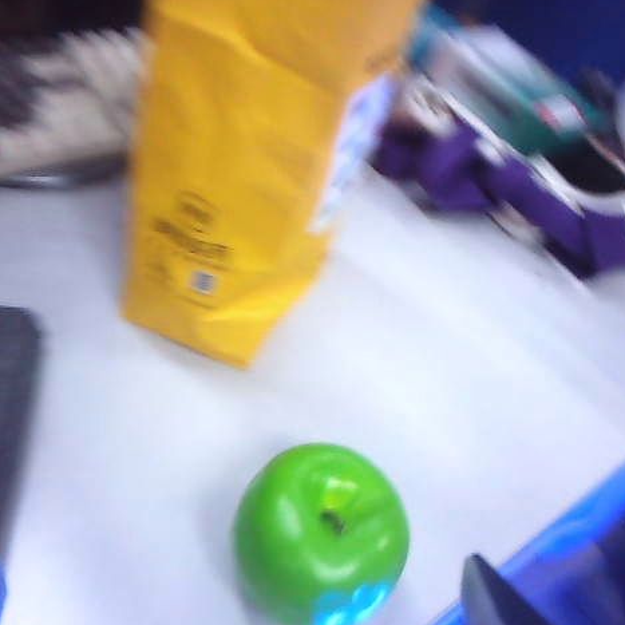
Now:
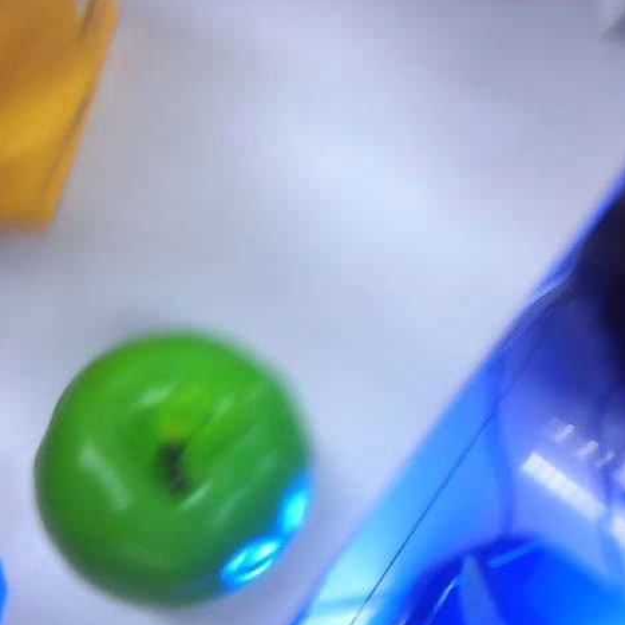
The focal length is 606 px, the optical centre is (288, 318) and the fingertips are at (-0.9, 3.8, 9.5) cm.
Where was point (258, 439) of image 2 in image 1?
[379, 525]
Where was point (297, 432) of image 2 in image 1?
[401, 532]
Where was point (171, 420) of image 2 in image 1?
[331, 496]
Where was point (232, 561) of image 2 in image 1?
[353, 594]
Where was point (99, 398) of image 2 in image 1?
[293, 469]
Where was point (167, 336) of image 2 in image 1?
[332, 447]
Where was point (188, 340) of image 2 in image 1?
[345, 452]
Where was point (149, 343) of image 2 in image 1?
[322, 447]
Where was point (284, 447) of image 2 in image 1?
[393, 535]
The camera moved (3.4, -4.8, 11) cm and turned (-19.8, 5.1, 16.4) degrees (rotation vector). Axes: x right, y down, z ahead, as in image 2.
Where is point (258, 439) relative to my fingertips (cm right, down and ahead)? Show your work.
In image 1: (379, 525)
Lens distortion: small
Without the rotation = (379, 525) rotated by (19.8, -5.1, -16.4) degrees = (344, 285)
Disparity in y = 285 - 439 = -154 px
Pixels from centre = 285 - 318 = -33 px
Depth = (focal length * move down - pixels from centre * move ahead) / disparity = (606 * (-4.8) - (-33) * 11) / (-154) = (-2908.8 - (-363)) / (-154) = -2545.8 / (-154) = 16.5 cm
Right of the camera = (x - centre x) * depth / focal length = (258 - 288) * 16.5 / 606 = -0.8 cm
Down from the camera = (y - centre y) * depth / focal length = (439 - 318) * 16.5 / 606 = 3.3 cm
From the fingertips = (right, down, depth) - fingertips = (-0.8, 3.3, 16.5) - (-0.9, 3.8, 9.5) = (0.1, -0.5, 7.0) cm
Between the fingers? no
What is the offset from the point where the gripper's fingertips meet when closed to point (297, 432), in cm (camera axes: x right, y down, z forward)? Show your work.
In image 1: (401, 532)
Lens distortion: small
Without the rotation = (401, 532) rotated by (19.8, -5.1, -16.4) degrees = (365, 285)
Disparity in y = 285 - 432 = -147 px
Pixels from centre = 285 - 318 = -33 px
Depth = (focal length * move down - pixels from centre * move ahead) / disparity = (606 * (-4.8) - (-33) * 11) / (-147) = (-2908.8 - (-363)) / (-147) = -2545.8 / (-147) = 17.3 cm
Right of the camera = (x - centre x) * depth / focal length = (297 - 288) * 17.3 / 606 = 0.3 cm
Down from the camera = (y - centre y) * depth / focal length = (432 - 318) * 17.3 / 606 = 3.3 cm
From the fingertips = (right, down, depth) - fingertips = (0.3, 3.3, 17.3) - (-0.9, 3.8, 9.5) = (1.2, -0.5, 7.8) cm
Between the fingers? no
